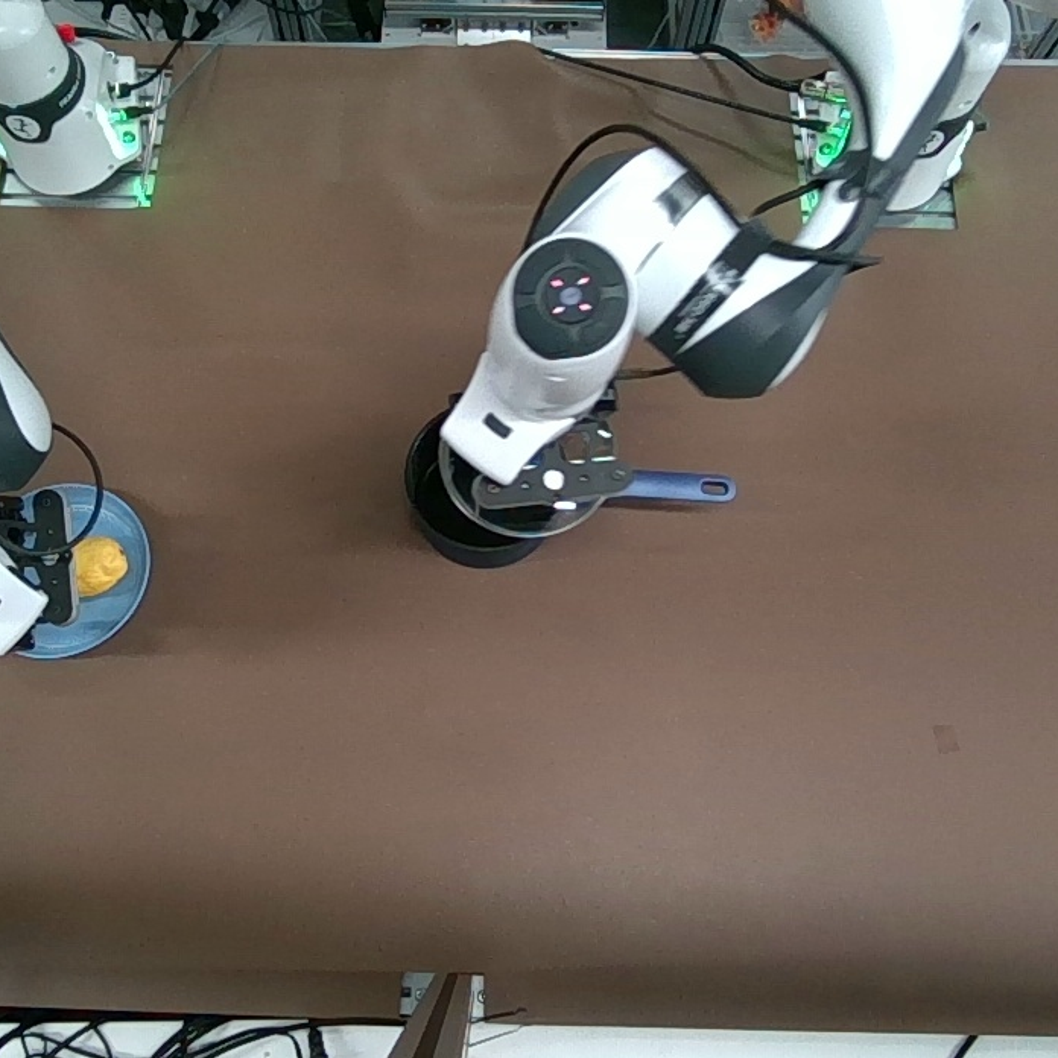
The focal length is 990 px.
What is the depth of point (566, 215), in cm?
61.0
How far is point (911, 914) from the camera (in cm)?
98.5
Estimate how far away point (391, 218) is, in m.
1.236
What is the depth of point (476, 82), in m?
1.306
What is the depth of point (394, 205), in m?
1.241
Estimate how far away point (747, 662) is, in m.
1.067
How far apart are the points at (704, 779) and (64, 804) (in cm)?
66.1
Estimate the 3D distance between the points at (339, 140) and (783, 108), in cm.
58.0
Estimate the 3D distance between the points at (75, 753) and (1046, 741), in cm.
101.8
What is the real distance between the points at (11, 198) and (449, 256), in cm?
56.4
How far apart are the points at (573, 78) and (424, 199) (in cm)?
26.0
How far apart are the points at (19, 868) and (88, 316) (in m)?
0.637
